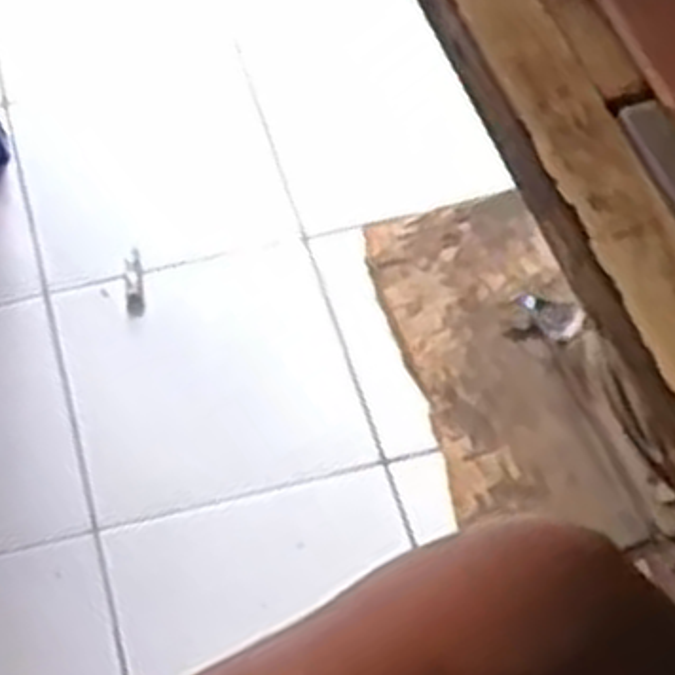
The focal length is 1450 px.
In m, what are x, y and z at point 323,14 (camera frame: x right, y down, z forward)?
(-0.019, -0.449, 1.994)

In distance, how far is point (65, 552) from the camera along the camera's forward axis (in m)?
1.479

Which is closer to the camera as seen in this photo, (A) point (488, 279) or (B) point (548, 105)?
(B) point (548, 105)

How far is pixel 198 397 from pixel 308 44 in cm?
61.8

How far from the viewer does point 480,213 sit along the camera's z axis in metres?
1.724

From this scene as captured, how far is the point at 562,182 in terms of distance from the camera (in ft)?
1.805

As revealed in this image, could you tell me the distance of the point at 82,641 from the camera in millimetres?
1464

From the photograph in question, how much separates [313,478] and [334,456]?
1.33 inches

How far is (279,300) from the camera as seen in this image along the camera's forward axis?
1.659 meters

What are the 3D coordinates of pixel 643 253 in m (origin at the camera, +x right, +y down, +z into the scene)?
(0.108, -0.030, 0.526)

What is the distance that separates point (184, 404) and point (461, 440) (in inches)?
11.74

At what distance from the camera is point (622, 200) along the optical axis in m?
0.540

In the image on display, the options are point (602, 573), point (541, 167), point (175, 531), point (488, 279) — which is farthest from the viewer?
point (488, 279)

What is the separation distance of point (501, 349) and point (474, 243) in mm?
149

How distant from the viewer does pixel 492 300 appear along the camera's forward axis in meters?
1.646

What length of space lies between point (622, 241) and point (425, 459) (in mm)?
1019

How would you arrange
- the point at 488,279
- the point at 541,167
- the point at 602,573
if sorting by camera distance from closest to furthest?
the point at 541,167 → the point at 602,573 → the point at 488,279

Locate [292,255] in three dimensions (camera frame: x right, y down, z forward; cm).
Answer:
(-5.2, -9.6, 168.2)

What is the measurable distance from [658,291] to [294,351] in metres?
1.113

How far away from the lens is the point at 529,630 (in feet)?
1.989

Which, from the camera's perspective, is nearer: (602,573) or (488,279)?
(602,573)

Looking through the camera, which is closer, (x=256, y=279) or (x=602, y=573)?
(x=602, y=573)

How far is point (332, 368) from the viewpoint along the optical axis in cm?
161.0
